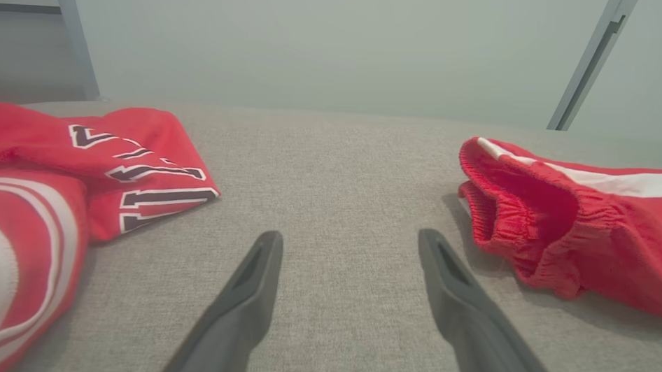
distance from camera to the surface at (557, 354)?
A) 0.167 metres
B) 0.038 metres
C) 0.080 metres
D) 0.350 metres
A)
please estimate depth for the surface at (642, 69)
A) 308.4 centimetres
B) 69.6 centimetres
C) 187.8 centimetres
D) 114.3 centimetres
B)
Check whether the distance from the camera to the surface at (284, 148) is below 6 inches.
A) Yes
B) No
B)
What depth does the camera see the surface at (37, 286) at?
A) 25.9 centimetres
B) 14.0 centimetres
B)
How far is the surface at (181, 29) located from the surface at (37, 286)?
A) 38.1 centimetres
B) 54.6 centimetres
B)
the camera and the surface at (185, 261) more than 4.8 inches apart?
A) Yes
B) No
A)
